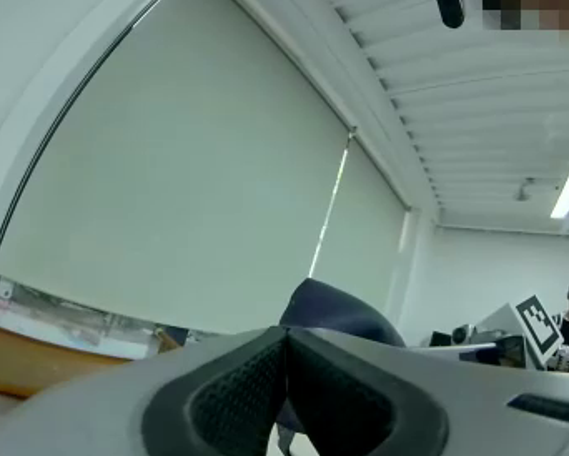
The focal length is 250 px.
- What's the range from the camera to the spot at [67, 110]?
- 75cm
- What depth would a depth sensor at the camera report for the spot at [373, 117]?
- 219cm
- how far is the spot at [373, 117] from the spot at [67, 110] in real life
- 234cm
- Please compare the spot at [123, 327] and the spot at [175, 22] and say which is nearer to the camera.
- The spot at [175, 22]
